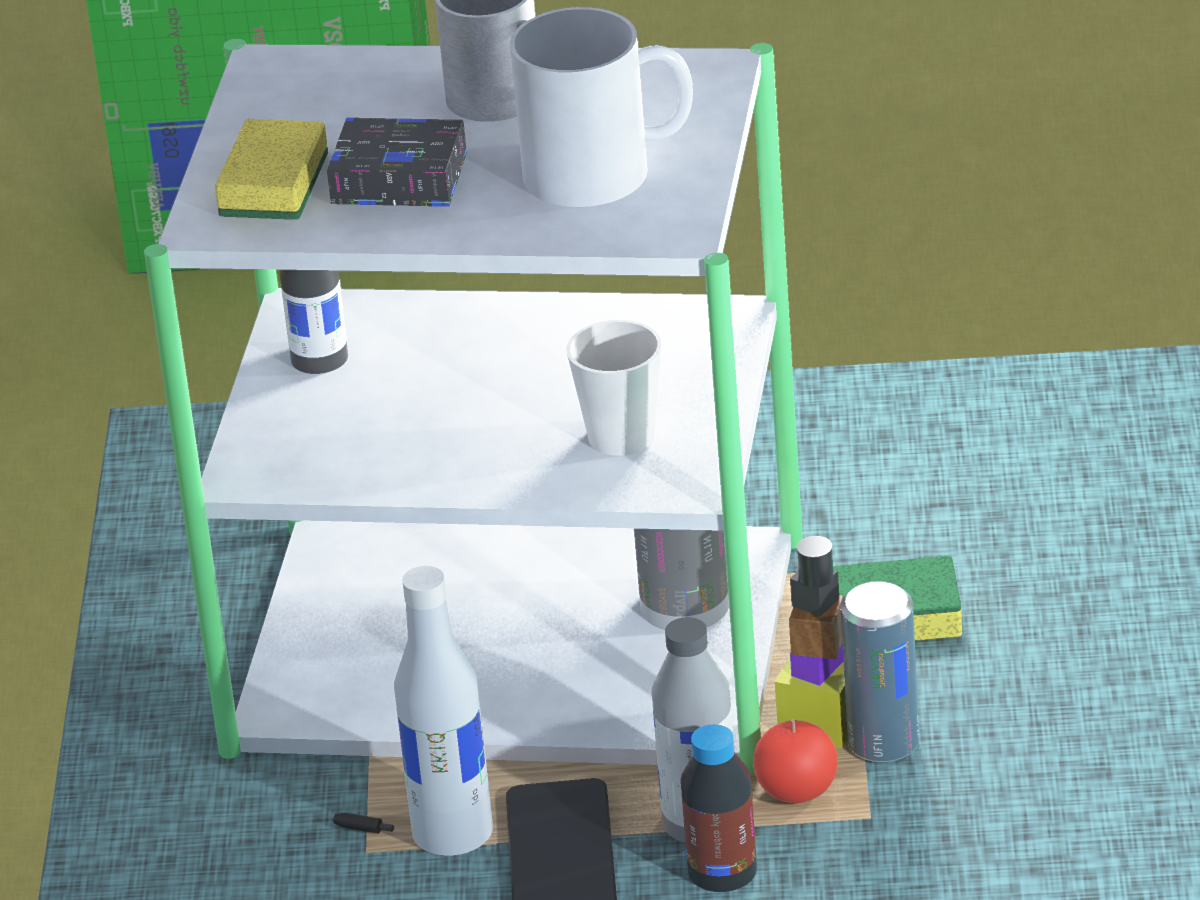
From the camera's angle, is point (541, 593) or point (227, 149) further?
point (541, 593)

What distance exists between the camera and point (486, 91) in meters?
3.578

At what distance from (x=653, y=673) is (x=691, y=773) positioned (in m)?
0.242

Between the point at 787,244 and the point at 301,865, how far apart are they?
2.433 meters

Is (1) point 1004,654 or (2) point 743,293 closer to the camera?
(1) point 1004,654

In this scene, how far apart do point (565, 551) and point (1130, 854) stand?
1.850 feet

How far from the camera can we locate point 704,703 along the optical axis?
354.5cm

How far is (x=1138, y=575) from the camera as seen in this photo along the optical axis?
384.2 centimetres

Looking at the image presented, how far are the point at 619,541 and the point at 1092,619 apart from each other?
14.99 inches

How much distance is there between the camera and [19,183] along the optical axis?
6.200 m

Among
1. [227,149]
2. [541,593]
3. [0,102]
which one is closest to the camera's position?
[227,149]

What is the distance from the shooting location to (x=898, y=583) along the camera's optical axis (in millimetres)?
3804

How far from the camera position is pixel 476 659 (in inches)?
149.25

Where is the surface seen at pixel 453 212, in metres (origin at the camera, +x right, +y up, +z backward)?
(-0.103, 0.168, -3.496)

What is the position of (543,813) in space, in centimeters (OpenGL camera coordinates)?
(-4.2, -26.7, -364.4)

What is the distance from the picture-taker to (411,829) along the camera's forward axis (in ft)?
11.959

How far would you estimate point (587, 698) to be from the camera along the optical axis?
374.2 cm
